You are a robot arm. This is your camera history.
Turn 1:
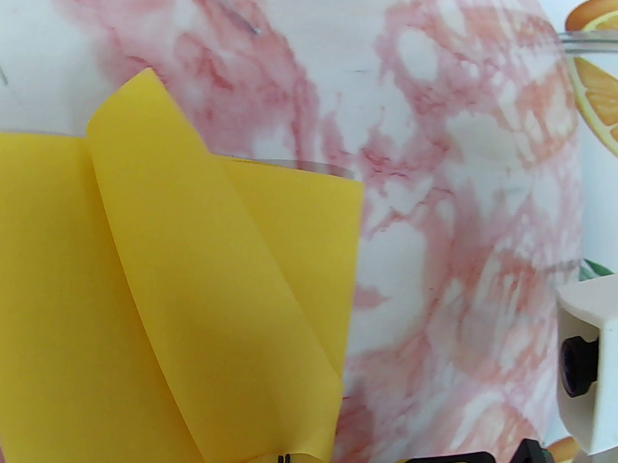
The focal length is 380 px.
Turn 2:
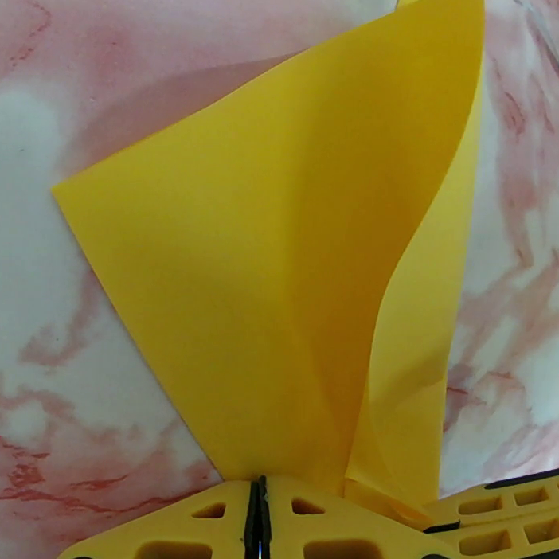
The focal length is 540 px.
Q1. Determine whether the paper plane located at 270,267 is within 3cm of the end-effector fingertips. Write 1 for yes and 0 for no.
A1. 0

